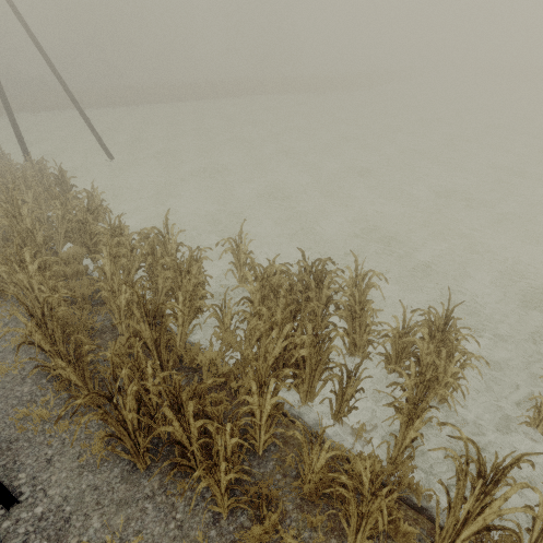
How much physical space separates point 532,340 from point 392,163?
48.0 ft

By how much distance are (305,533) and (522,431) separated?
13.1ft

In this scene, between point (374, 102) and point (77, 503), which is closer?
point (77, 503)

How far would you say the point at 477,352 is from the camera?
22.7 feet

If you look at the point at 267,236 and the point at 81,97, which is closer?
the point at 267,236

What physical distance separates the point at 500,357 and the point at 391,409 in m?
2.79

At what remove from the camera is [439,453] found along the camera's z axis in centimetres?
509

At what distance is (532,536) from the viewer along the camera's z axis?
3.58m

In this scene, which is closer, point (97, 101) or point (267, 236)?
point (267, 236)

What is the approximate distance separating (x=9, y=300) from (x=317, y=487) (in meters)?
8.12

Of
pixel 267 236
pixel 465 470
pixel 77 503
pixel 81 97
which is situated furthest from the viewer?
pixel 81 97

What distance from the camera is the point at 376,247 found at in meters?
11.1

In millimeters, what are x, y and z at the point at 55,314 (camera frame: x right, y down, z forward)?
(-3337, 678, 5572)

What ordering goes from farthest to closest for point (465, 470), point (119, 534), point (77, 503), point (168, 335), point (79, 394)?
point (168, 335) > point (79, 394) > point (77, 503) > point (119, 534) > point (465, 470)

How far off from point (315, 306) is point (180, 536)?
3393 millimetres

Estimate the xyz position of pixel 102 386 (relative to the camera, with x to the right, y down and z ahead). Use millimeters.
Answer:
(-2883, 1978, 6026)

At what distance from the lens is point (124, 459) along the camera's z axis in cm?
485

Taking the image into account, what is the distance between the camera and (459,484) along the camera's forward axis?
324cm

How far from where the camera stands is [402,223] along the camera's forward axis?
1269 cm

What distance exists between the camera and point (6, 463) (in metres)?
4.89
